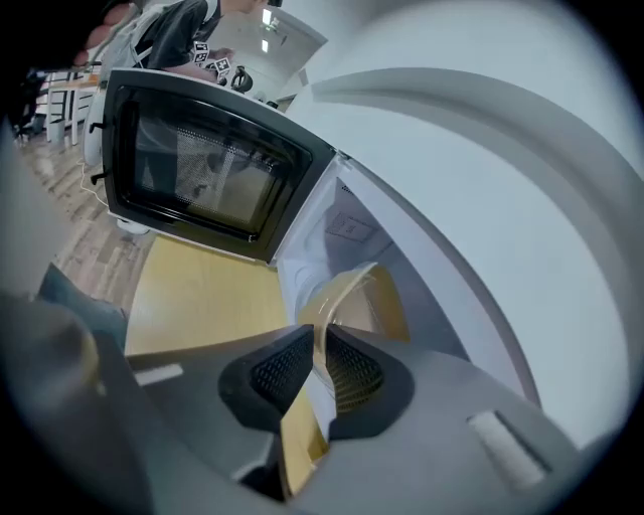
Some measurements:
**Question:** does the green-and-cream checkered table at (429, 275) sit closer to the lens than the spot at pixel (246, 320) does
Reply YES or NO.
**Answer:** I can't see the green-and-cream checkered table here.

**Question:** Is the open door at (202, 170) less than 10 cm from the camera? Reply YES or NO.
**Answer:** NO

**Question:** What's the z-distance of the spot at pixel (218, 233) from the camera? Give it in cm. Round it.
**Answer:** 23 cm

**Question:** Looking at this photo, is the spot at pixel (448, 303) or the spot at pixel (301, 208) farther from where the picture was taken?
**Answer:** The spot at pixel (301, 208)

